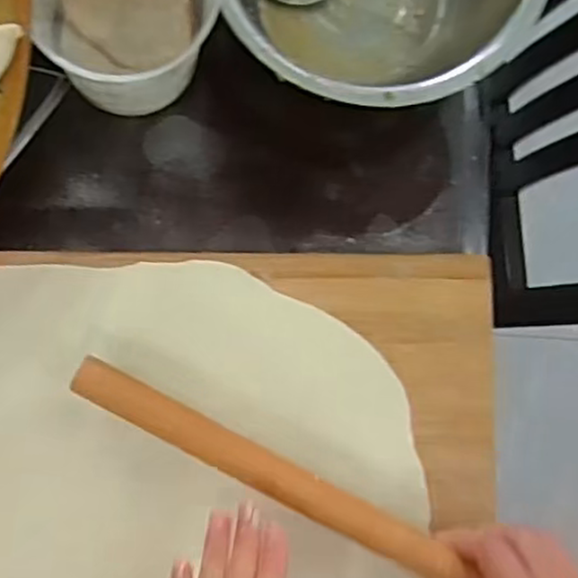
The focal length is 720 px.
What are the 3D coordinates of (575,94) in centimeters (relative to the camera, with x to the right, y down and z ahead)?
(23.9, -16.4, 64.7)

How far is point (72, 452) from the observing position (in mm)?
459

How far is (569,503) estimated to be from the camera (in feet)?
5.006

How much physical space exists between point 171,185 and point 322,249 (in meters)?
0.115

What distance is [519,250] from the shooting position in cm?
77.4

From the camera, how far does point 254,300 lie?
48.4 centimetres

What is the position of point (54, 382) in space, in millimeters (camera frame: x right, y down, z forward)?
(-154, 61, 457)

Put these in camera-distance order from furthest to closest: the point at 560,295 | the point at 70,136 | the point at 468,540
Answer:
1. the point at 560,295
2. the point at 70,136
3. the point at 468,540

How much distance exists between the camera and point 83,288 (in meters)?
0.458

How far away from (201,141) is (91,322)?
15.2 centimetres

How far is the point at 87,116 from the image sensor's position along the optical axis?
49.4 centimetres

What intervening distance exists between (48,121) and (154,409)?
21.8 cm

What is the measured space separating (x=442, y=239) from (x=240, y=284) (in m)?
0.150

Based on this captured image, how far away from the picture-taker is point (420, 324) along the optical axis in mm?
502

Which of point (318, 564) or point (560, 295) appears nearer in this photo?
point (318, 564)

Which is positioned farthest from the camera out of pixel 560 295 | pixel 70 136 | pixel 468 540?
pixel 560 295

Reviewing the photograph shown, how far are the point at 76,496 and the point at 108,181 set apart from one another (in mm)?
216

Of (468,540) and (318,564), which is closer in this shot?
(468,540)

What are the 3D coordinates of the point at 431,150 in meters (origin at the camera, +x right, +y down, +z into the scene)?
(0.101, -0.101, 0.543)

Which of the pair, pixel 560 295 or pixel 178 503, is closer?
pixel 178 503

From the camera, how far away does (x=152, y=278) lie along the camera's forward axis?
47.1 centimetres

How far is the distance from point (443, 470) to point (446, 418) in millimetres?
35

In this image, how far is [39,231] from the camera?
0.481 meters
